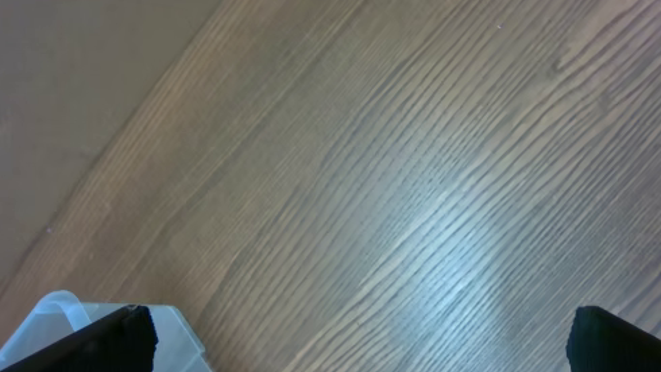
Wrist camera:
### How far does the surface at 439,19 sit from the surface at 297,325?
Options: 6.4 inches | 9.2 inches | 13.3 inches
13.3 inches

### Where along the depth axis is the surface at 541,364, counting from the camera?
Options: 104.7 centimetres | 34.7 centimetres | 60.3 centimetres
34.7 centimetres

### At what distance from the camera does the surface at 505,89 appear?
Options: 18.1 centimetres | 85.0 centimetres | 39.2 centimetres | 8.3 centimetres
39.2 centimetres

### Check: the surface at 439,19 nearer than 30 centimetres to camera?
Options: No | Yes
No

